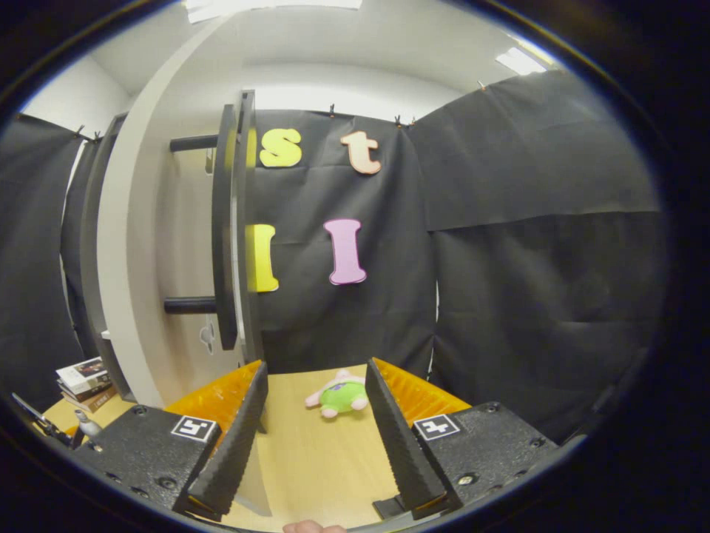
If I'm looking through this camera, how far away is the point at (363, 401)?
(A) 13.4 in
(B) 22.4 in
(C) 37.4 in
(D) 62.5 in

B

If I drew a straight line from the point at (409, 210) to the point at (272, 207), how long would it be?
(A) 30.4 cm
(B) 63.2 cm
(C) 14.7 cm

B

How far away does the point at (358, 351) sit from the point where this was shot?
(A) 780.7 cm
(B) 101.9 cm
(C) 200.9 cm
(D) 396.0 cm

B

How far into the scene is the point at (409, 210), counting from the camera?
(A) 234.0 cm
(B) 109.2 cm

B

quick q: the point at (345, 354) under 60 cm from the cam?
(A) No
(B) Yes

A

